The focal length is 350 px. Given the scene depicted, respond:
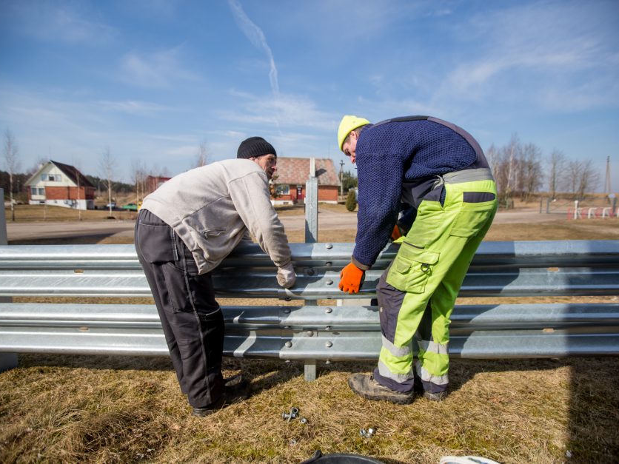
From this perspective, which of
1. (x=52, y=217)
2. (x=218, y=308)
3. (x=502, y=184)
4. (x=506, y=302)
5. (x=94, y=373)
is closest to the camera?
(x=218, y=308)

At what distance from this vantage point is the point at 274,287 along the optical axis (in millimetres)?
2416

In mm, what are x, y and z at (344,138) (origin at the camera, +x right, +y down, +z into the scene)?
(255, -673, 2491)

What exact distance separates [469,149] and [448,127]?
18cm

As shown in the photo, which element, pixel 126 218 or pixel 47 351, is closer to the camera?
pixel 47 351

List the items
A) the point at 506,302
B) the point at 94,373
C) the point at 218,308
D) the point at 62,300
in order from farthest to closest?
the point at 506,302
the point at 62,300
the point at 94,373
the point at 218,308

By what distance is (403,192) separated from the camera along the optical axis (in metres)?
2.21

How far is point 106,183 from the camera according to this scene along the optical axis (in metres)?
59.7

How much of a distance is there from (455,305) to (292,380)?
1364 millimetres

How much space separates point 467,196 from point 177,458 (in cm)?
212

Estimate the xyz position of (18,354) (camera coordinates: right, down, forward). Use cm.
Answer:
(-256, 108, 309)

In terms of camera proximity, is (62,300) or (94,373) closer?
(94,373)

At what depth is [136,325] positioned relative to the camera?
254 centimetres

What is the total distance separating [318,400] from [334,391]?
0.16 m

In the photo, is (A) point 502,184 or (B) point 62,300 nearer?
(B) point 62,300

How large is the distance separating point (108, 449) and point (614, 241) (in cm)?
344

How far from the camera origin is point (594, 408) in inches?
86.7

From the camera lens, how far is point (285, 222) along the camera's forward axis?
20146 mm

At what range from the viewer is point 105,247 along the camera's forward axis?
250 centimetres

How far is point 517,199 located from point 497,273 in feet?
201

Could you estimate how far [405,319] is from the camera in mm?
2109

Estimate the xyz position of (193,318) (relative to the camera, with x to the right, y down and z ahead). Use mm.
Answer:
(-710, 531, 2133)

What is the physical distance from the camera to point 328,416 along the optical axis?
7.13 feet
